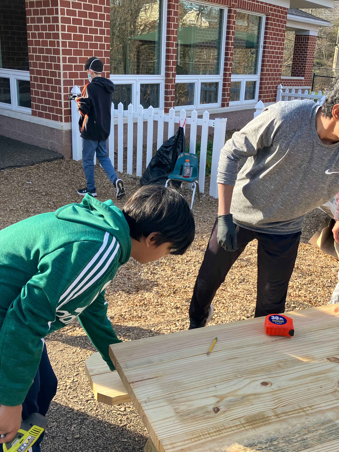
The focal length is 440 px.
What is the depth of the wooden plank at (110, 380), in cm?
182.4
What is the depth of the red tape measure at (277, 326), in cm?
193.4
